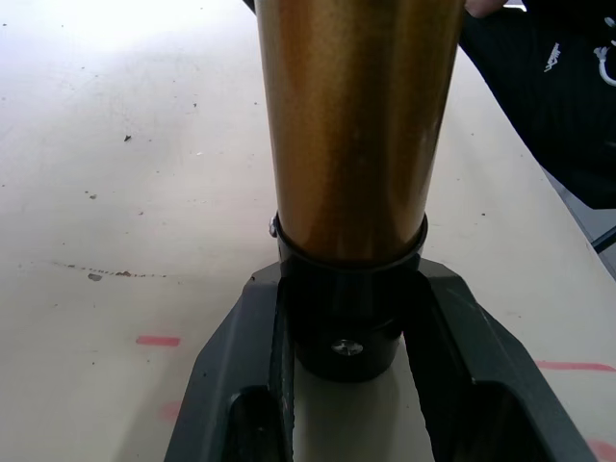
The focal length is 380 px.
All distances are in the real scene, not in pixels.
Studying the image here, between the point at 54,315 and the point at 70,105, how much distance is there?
4.51 inches

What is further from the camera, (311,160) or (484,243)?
(484,243)

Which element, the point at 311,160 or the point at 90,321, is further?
the point at 90,321

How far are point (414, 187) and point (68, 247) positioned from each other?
0.111m

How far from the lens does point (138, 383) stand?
0.298 feet

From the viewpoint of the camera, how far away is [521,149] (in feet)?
0.538

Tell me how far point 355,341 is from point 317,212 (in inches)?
1.28

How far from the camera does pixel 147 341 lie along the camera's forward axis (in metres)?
0.099

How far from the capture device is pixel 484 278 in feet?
0.386

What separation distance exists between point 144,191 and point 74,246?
3.1 centimetres

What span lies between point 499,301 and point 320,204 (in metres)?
0.078

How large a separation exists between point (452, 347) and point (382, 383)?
37 mm

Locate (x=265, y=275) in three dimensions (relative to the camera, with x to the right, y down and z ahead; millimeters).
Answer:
(-9, 10, 79)

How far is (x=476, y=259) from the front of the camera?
0.123 metres

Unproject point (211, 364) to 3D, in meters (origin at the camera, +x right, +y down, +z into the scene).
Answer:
(-0.016, 0.022, 0.061)

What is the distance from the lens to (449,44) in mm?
54

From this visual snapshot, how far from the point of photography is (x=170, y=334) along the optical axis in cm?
10.1

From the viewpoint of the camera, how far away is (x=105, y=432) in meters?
0.084

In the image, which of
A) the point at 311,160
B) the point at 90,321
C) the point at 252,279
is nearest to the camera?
the point at 311,160

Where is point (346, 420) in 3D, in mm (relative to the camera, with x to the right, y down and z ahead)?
(8, 44, 88)

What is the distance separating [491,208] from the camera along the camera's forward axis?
0.455ft

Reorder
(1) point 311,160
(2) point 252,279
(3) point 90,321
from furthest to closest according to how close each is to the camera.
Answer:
(3) point 90,321
(2) point 252,279
(1) point 311,160

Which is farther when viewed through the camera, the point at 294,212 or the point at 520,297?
the point at 520,297
